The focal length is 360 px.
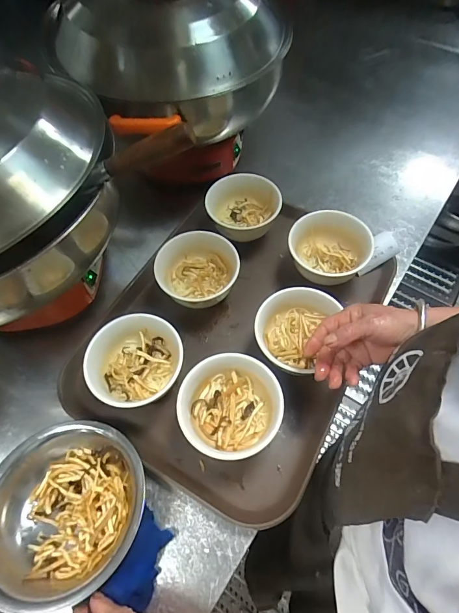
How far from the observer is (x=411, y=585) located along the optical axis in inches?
8.01

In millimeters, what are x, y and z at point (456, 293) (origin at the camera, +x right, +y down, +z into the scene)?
(1032, -61, 1648)

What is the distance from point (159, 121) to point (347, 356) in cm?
38.9

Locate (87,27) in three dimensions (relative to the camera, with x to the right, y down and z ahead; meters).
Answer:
(-0.220, -0.431, 0.562)

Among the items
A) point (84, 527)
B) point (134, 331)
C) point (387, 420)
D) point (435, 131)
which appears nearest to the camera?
point (387, 420)

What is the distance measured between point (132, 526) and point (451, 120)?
41.02 inches

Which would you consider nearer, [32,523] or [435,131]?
[32,523]

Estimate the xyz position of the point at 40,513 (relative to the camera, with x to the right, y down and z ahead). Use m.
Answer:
(-0.235, 0.257, 0.451)

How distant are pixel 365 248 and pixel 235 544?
18.75 inches

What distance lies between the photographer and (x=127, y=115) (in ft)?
1.668

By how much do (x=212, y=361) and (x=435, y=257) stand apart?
1528 millimetres

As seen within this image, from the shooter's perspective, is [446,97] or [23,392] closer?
[23,392]

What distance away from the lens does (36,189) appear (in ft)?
1.521

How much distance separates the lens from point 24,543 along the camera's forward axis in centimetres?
42.9

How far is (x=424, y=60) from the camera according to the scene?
964 millimetres

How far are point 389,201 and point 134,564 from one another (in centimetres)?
73.9

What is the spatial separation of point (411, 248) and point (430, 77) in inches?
23.38

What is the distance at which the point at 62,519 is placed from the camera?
44.5 cm

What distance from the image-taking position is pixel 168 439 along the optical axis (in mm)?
507

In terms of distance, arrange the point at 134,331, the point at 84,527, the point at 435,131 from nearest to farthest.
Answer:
the point at 84,527, the point at 134,331, the point at 435,131

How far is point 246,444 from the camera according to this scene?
18.27 inches

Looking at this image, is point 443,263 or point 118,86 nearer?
point 118,86

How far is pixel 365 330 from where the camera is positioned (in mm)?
382
